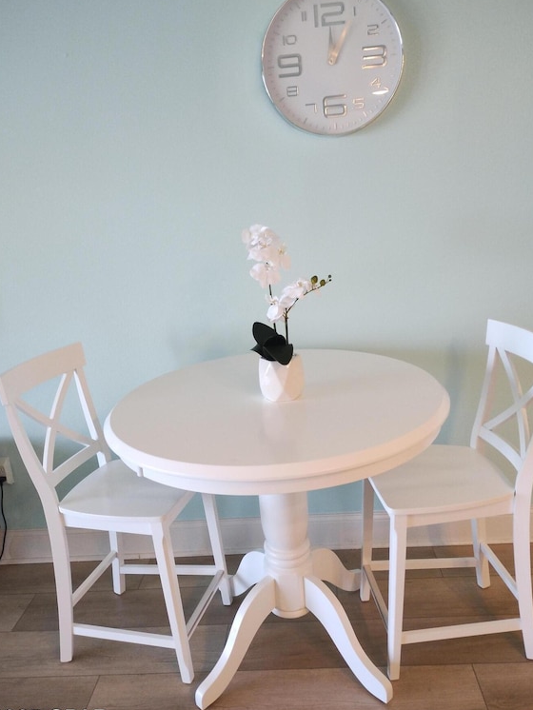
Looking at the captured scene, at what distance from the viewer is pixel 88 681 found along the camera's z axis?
1662 mm

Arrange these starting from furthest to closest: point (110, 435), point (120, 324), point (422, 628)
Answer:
point (120, 324) > point (422, 628) > point (110, 435)

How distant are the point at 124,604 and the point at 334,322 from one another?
1.24 m

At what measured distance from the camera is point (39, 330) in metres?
2.10

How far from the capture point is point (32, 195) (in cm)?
200

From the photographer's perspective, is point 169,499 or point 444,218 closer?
point 169,499

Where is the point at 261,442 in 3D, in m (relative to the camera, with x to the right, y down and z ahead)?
(-0.01, 0.20, 1.29)

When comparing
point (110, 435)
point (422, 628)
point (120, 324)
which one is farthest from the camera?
point (120, 324)

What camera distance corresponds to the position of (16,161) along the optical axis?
1.98m

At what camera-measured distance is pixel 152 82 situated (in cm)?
189

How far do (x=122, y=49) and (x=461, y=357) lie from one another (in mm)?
1572

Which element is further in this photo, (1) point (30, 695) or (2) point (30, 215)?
(2) point (30, 215)

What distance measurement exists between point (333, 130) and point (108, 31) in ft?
2.67

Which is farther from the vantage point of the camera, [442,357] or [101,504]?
[442,357]

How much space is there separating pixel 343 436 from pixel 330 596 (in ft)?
1.90

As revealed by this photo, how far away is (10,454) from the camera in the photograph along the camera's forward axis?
223 centimetres

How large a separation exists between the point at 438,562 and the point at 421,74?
62.7 inches

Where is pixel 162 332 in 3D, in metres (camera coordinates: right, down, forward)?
(-0.38, -0.08, 2.08)

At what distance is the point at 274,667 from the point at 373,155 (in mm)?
1636

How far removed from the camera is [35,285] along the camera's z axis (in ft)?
6.79

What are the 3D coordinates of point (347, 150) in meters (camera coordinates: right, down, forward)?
(0.27, -0.69, 1.89)

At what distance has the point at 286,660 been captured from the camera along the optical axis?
65.8 inches

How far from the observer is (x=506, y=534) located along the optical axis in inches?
84.9
